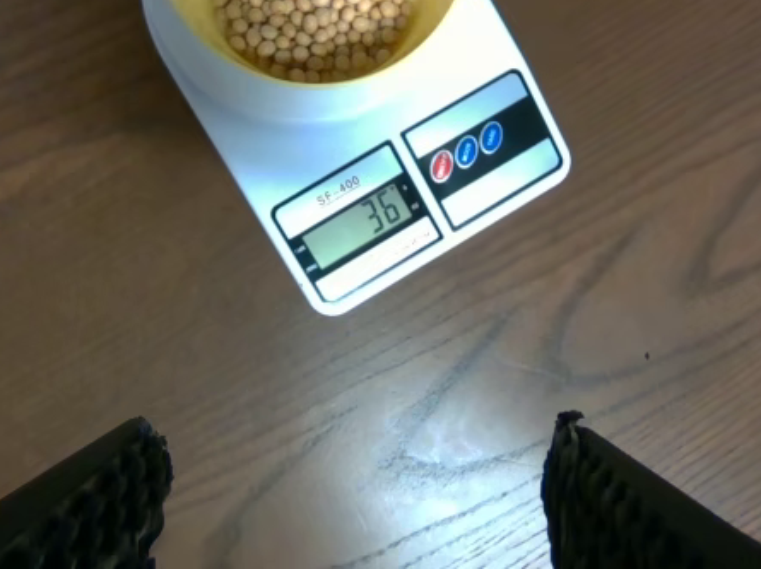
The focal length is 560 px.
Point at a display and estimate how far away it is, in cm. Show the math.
Pixel: (378, 212)
Edge pixels: (312, 252), (402, 200)
Size in pixels = sqrt((402 - 312)**2 + (252 - 200)**2) = 104 px
Actual size ~ 5.1 cm
Distance = focal length * actual size / size in pixels = 560 * 5.1 / 104 = 27.5 cm
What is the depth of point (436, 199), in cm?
27.4
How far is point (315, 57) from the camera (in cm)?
23.5
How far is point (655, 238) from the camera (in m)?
0.30
